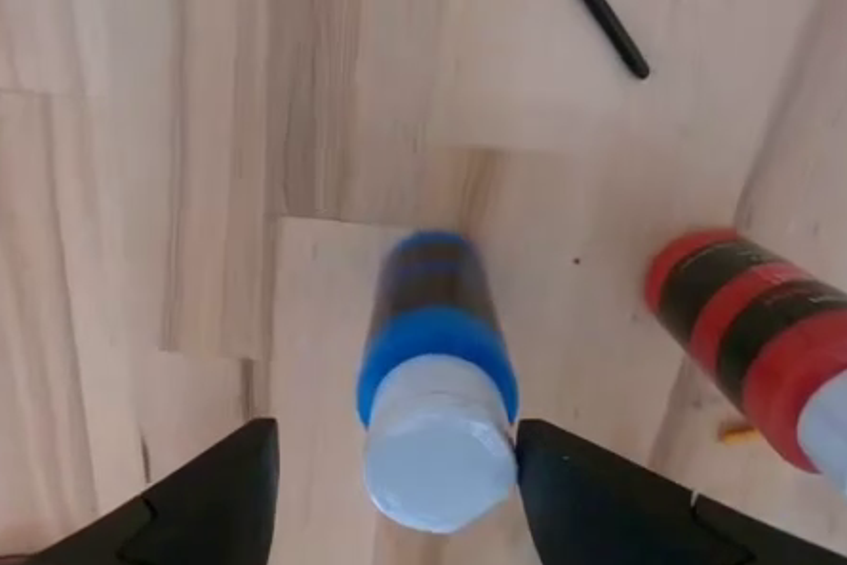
### How much do the fingers need to go left or right to get in line with the red paint bottle @ (x=788, y=358)? Roughly is fine.
The left/right displacement of the red paint bottle @ (x=788, y=358) relative to the tool tip is 8 cm to the right.

### What's the forward offset of the red paint bottle @ (x=788, y=358) from the fingertips along the tool axis? Roughly is fine.
Looking down the gripper's axis, the fingertips are behind the red paint bottle @ (x=788, y=358) by 2 cm.

### Find the gripper-frame vertical offset from the pointing axis to the red paint bottle @ (x=788, y=358). Roughly is fine.
Aligning the fingers with the red paint bottle @ (x=788, y=358), as seen in the wrist camera, takes a vertical move of 1 cm up.

### tell me up or down in the wrist image to point at the blue paint bottle @ (x=434, y=379)
Going by the hand-eye camera, the hand must shift toward the blue paint bottle @ (x=434, y=379) up.

